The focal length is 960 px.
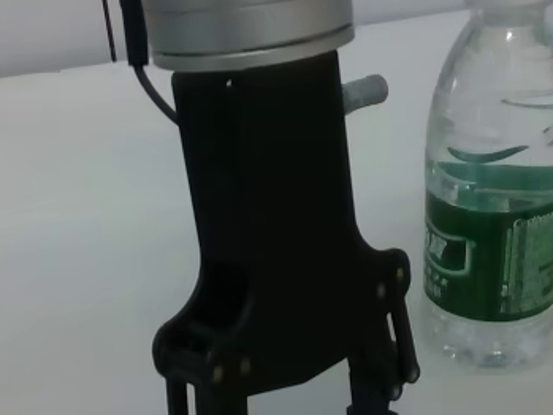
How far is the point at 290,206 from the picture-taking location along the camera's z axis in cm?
27.8

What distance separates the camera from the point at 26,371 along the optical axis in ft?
1.46

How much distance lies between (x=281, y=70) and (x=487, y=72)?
13.7 centimetres

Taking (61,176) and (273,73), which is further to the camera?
(61,176)

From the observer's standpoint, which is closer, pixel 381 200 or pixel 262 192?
pixel 262 192

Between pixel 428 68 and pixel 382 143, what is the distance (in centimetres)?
14.9

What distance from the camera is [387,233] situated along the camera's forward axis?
0.54 m

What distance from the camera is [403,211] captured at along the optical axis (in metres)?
0.57

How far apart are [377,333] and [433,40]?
1.826 feet

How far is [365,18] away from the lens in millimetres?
889

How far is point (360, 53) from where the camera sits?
32.33 inches

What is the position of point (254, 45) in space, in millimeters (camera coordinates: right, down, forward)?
(-6, -43, 258)

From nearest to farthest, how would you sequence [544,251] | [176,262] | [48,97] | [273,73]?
1. [273,73]
2. [544,251]
3. [176,262]
4. [48,97]

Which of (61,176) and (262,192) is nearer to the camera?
(262,192)

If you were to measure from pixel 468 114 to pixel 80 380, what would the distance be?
0.685 ft

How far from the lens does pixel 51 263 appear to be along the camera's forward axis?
0.53m

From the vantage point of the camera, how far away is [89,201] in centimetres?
59.9

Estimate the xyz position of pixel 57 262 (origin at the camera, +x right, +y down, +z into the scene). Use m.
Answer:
(-0.122, 0.031, 0.534)

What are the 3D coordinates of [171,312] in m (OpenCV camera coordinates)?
(-0.053, 0.053, 0.482)

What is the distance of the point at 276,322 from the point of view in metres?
0.28

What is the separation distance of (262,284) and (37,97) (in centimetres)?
53.3

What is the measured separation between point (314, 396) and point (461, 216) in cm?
10.2

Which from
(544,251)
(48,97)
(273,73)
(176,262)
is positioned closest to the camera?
(273,73)
